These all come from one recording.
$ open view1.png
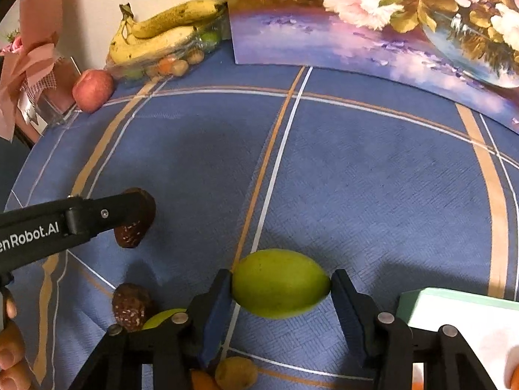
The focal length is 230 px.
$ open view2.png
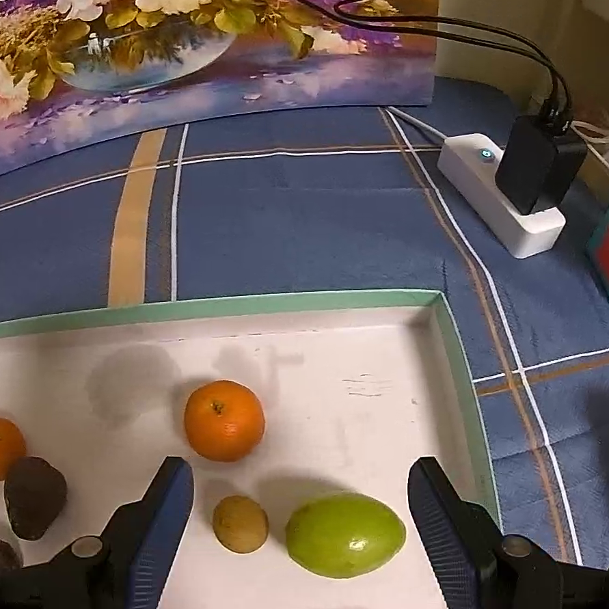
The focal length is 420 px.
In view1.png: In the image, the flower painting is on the right.
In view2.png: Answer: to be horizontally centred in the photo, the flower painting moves right.
